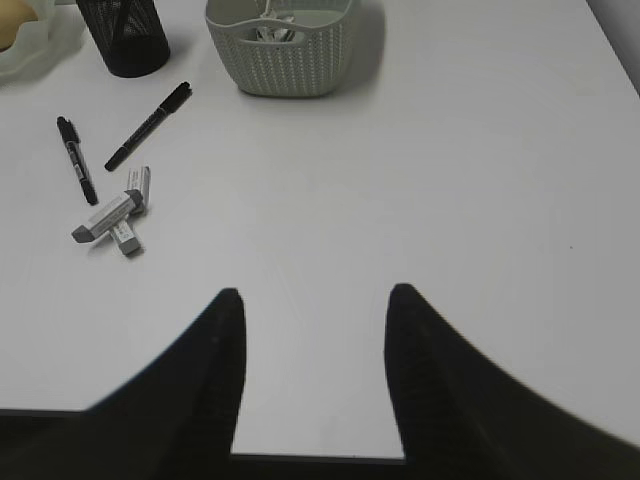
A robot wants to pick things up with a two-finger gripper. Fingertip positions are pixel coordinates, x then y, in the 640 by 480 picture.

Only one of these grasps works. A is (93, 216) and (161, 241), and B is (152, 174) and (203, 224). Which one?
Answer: A

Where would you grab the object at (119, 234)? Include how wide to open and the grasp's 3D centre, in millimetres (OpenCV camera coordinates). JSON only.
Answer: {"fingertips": [[83, 263], [143, 189]], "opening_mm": 87, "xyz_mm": [-184, 3, 439]}

